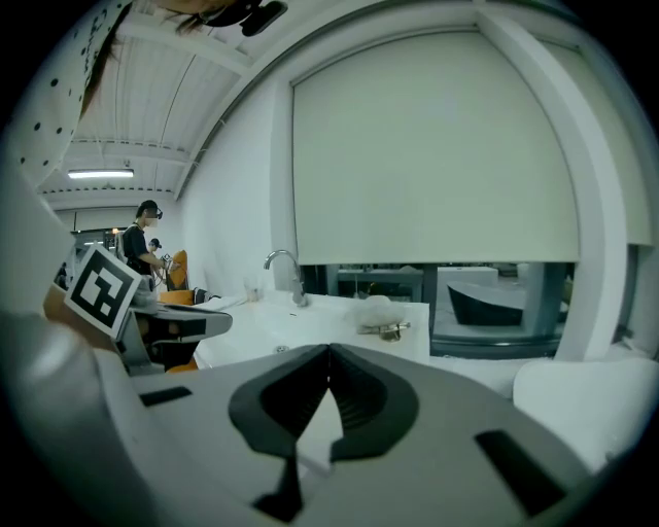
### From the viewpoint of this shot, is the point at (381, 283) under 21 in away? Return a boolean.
False

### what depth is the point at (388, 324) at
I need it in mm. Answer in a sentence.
The point at (388, 324) sits 398 mm from the camera.

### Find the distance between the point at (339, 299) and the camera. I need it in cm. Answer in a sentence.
The camera is separated from the point at (339, 299) by 65.5 cm.

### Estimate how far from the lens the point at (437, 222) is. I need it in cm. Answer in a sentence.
The z-distance from the camera to the point at (437, 222) is 56.9 cm.

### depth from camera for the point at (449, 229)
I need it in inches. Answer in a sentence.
Relative to the camera, the point at (449, 229) sits at a depth of 21.5 in.

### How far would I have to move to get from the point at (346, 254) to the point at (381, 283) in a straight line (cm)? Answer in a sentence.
As the crow flies, the point at (346, 254) to the point at (381, 283) is 66.0 cm.

